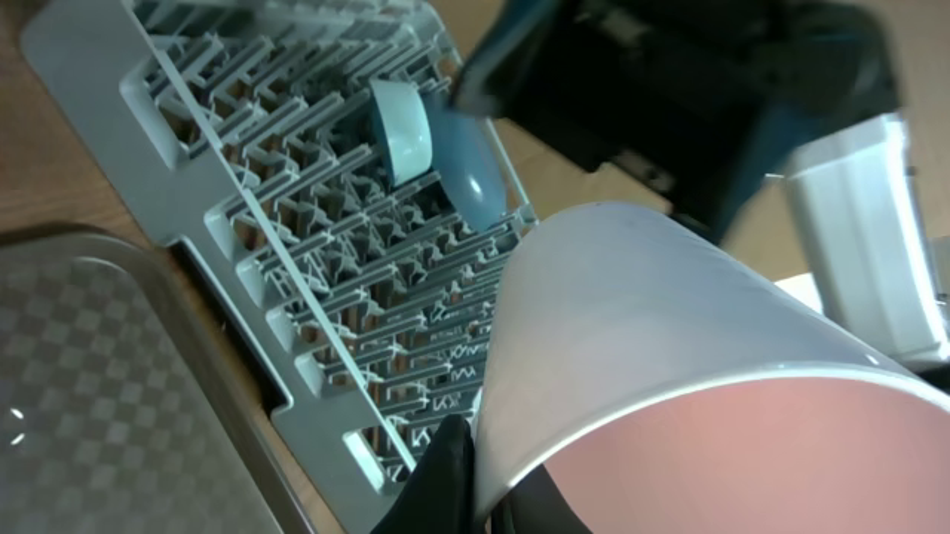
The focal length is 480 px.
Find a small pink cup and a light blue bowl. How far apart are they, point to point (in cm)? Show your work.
Small pink cup: at (670, 341), depth ≈ 6.1 cm
Light blue bowl: at (404, 126), depth ≈ 49.9 cm
Gap in the image plane ≈ 18.5 cm
Depth gap = 49.9 − 6.1 = 43.8 cm
Total distance = √(gap in the image plane² + depth gap²) = √(18.5² + 43.8²) = 47.5 cm
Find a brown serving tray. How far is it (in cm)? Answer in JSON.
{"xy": [89, 387], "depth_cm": 29.0}
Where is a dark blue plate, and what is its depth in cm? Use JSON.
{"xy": [478, 168], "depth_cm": 59.9}
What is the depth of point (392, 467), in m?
0.380
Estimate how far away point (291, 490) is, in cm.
37.4
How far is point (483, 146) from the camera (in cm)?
62.0
